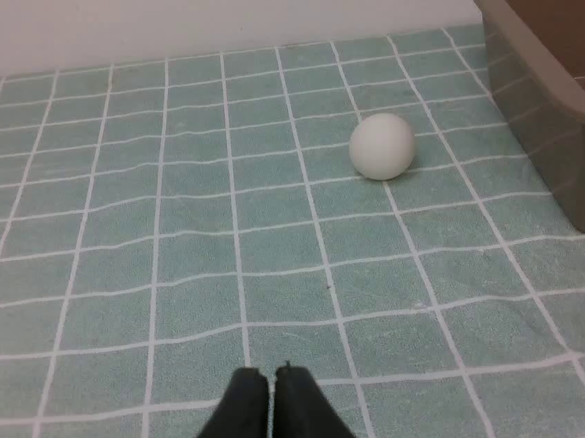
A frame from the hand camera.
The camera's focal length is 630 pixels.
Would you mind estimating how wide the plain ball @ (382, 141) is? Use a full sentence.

Measured across, the plain ball @ (382, 141) comes to 3.9 cm.

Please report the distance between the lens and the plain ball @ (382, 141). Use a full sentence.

The image puts the plain ball @ (382, 141) at a depth of 37.1 cm.

